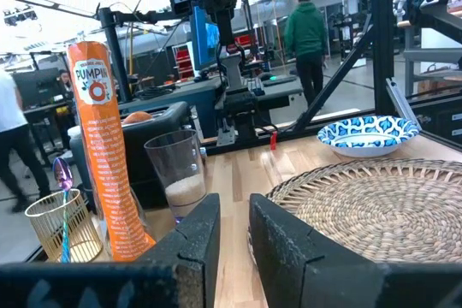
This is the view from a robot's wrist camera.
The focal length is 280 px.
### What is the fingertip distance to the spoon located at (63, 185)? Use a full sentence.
The gap between the jaw tips and the spoon located at (63, 185) is about 42.1 cm.

